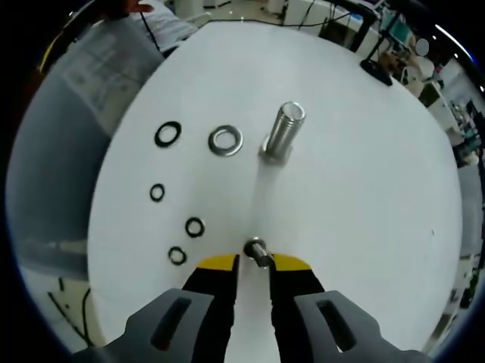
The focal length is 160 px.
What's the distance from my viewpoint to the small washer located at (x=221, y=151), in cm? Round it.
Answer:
around 15 cm
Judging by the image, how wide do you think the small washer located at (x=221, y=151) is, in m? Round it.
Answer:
around 0.03 m
